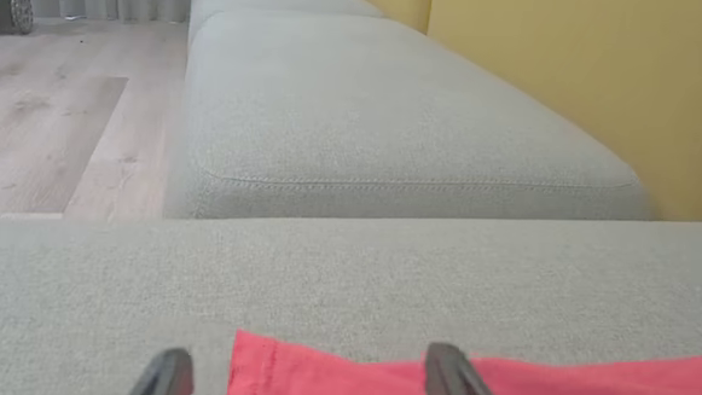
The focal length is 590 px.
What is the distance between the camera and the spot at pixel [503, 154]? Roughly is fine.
71 cm
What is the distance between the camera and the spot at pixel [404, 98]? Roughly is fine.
82 cm
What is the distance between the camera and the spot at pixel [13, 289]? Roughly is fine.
32 cm
